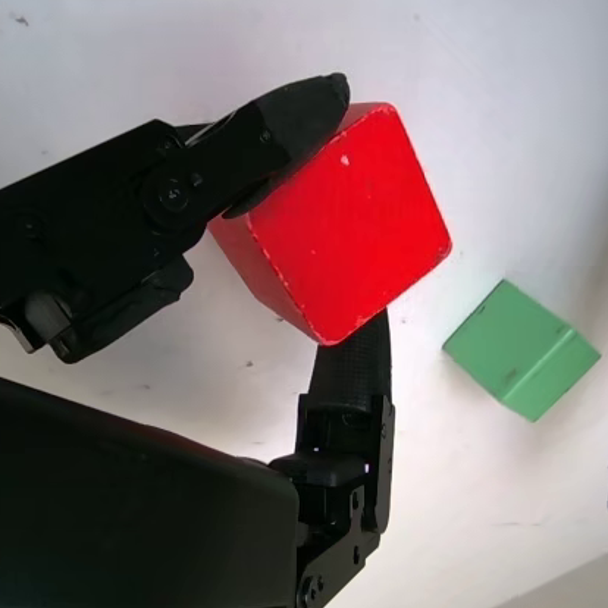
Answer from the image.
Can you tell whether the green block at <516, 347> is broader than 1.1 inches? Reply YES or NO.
YES

